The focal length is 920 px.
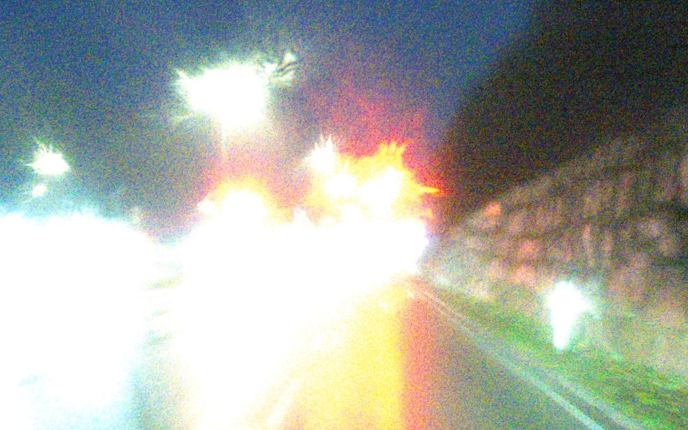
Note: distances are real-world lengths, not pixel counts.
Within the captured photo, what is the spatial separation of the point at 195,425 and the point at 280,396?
5.63ft

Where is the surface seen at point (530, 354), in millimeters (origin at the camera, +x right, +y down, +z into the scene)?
(2847, 2031, 13757)

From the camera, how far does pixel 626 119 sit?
25.7 meters

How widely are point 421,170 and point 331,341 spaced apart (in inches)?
2111

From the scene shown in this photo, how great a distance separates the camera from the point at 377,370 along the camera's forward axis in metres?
12.4

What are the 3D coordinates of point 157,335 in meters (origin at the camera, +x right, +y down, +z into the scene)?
(-5.79, 3.58, 28.93)

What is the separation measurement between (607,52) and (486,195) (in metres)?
23.8

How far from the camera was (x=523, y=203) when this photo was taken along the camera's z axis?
22496mm

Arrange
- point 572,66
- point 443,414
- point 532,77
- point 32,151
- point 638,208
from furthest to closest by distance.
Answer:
1. point 572,66
2. point 532,77
3. point 32,151
4. point 638,208
5. point 443,414

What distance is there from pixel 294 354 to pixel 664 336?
565cm

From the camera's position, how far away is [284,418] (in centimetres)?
861

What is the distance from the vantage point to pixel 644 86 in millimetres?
28657

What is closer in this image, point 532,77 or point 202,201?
point 202,201

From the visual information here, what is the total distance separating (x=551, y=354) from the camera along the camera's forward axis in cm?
1318

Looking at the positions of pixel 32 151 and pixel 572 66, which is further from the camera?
pixel 572 66

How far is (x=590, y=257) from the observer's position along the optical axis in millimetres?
14679

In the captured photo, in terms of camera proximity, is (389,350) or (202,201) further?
(202,201)

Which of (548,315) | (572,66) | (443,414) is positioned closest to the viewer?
(443,414)

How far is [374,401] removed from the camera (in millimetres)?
9622

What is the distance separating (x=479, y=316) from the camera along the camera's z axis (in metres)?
21.5

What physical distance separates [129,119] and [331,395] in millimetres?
20779

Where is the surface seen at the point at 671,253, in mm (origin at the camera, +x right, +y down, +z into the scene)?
(3945, 436, 10800)

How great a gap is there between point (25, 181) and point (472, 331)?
15644mm
